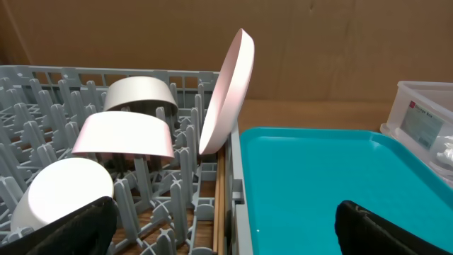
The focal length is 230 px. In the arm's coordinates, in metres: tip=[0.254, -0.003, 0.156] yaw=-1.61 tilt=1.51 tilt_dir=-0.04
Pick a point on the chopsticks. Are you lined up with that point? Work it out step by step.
Chopsticks: pixel (220, 205)
Going straight down, the gripper lands: below the picture
Gap right in the picture ≈ 0.000 m
Gap up in the picture ≈ 0.111 m
Picture right, in the arm's axes = (cos(yaw), sin(yaw)) = (cos(-1.61), sin(-1.61)) = (-0.039, -0.999)
Picture up, in the arm's axes = (-sin(yaw), cos(yaw)) = (0.999, -0.039)
Move = gap right × picture right + gap up × picture up = 0.000 × (-0.039, -0.999) + 0.111 × (0.999, -0.039) = (0.111, -0.004) m
New position = tip + move = (0.254, -0.003) + (0.111, -0.004) = (0.365, -0.007) m
Length of the move = √(0.111² + (-0.004)²) = 0.111 m
Lined up (within 0.02 m)? 0.111 ≥ 0.02, so no
